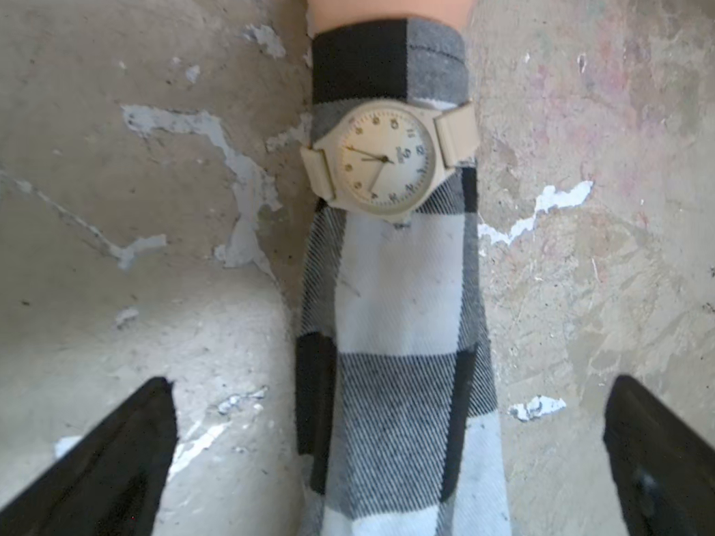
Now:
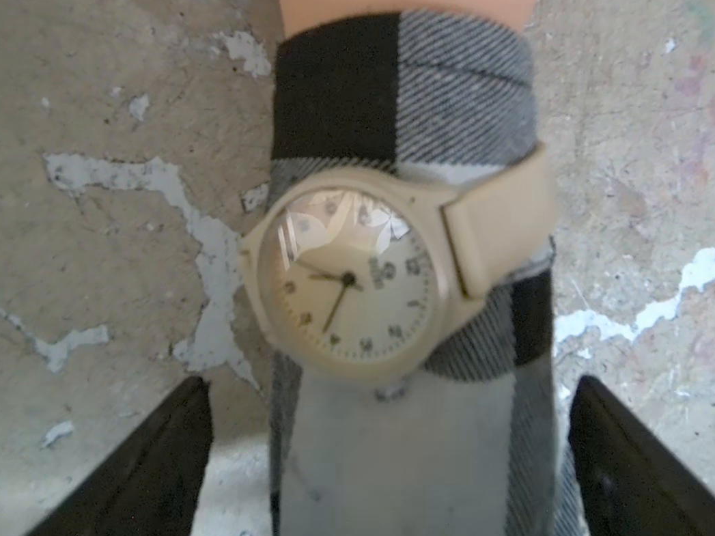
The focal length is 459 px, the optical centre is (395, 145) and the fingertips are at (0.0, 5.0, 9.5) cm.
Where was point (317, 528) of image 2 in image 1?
[361, 312]
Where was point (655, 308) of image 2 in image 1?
[522, 223]
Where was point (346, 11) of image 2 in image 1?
[371, 16]
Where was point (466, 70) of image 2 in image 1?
[440, 52]
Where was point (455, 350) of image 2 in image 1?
[438, 197]
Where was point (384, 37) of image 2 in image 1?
[398, 31]
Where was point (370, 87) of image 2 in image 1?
[389, 57]
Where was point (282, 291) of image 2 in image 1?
[343, 170]
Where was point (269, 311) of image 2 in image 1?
[333, 182]
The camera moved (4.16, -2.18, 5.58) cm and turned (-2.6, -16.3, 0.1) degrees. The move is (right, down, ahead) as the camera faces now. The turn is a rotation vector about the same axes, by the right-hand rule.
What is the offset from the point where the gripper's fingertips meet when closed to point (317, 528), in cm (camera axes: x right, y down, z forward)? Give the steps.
In image 1: (361, 312)
Lens distortion: small
Without the rotation = (361, 312) rotated by (2.6, 16.3, -0.1) degrees = (493, 292)
Shift in y = 292 - 528 = -236 px
Pixels from centre = 292 - 145 = 147 px
Depth = (focal length × move down - pixels from centre × move ahead) / shift = (459 × (-2.18) - 147 × 5.58) / (-236) = (-1000.62 - 820.26) / (-236) = -1820.88 / (-236) = 7.7 cm
Right of the camera ≈ -1.3 cm
Down from the camera ≈ 6.0 cm
Offset = (right, down, depth) - fingertips = (-1.3, 6.0, 7.7) - (0.0, 5.0, 9.5) = (-1.3, 1.0, -1.8) cm
Would closing now pinch that exact spot? yes
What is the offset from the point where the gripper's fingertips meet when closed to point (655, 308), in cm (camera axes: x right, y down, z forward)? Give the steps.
In image 1: (522, 223)
Lens distortion: small
Without the rotation = (522, 223) rotated by (2.6, 16.3, -0.1) degrees = (678, 210)
Shift in y = 210 - 308 = -98 px
Pixels from centre = 210 - 145 = 65 px
Depth = (focal length × move down - pixels from centre × move ahead) / shift = (459 × (-2.18) - 65 × 5.58) / (-98) = (-1000.62 - 362.7) / (-98) = -1363.32 / (-98) = 13.9 cm
Right of the camera ≈ 7.9 cm
Down from the camera ≈ 4.6 cm
Offset = (right, down, depth) - fingertips = (7.9, 4.6, 13.9) - (0.0, 5.0, 9.5) = (7.9, -0.4, 4.4) cm
Would closing now pinch that exact spot? no
